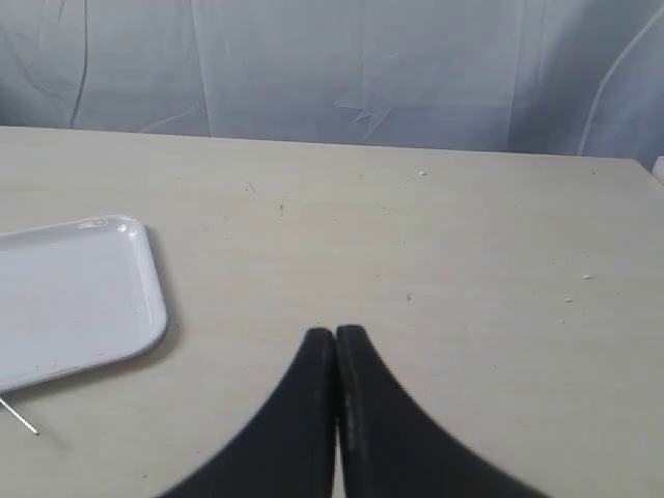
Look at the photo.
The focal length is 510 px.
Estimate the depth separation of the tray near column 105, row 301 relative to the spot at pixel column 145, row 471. approx. 0.12m
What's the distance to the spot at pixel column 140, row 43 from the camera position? approx. 0.79m
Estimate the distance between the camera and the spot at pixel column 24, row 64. approx. 0.84m
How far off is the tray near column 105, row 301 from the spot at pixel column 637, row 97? approx. 0.77m
